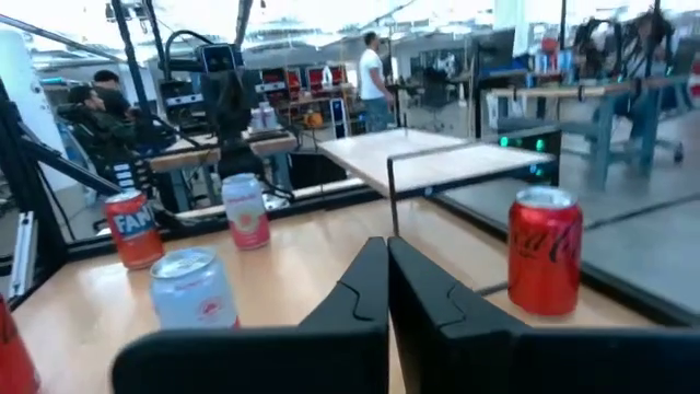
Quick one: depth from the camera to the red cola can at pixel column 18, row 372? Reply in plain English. Maybe 32.2 cm.
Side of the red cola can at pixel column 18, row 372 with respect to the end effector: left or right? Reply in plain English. Pretty sure it's left.
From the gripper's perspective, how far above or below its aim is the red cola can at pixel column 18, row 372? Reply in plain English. Move 20.7 cm down.
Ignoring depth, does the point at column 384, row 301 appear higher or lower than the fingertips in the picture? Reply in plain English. In the picture, the point at column 384, row 301 appears lower than the fingertips.
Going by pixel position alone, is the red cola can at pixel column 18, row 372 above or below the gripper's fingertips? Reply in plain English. The red cola can at pixel column 18, row 372 appears below the gripper's fingertips in the image.
